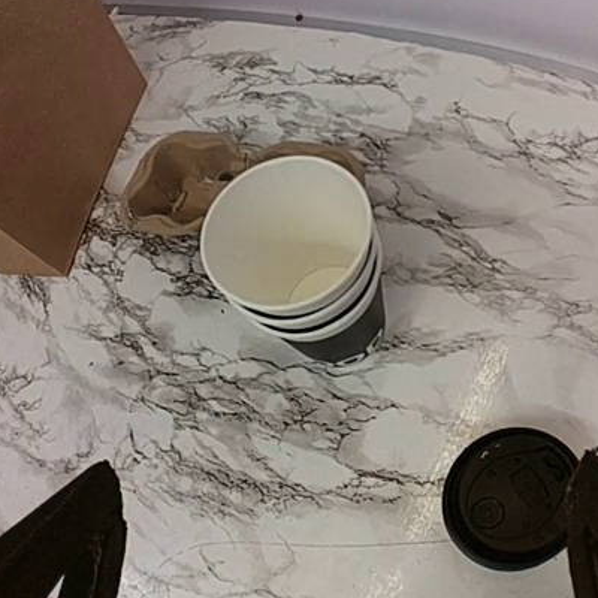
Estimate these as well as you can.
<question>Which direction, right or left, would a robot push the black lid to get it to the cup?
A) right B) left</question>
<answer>B</answer>
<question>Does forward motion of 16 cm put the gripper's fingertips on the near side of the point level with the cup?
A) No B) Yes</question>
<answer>B</answer>
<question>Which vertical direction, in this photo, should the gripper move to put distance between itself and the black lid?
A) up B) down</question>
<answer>A</answer>
